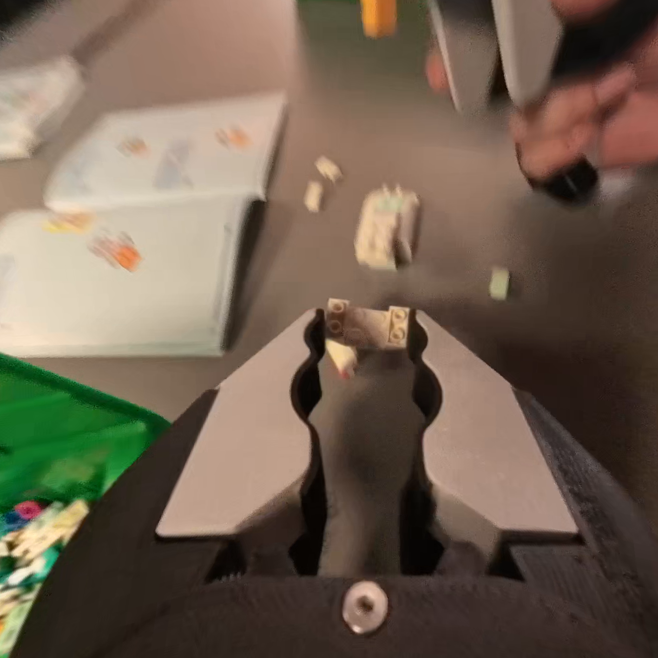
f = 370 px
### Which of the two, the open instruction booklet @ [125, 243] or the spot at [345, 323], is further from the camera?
the open instruction booklet @ [125, 243]

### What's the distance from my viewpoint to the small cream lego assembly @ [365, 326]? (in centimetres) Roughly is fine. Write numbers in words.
fifteen centimetres

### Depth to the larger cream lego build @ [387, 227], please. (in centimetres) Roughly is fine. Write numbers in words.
twenty centimetres

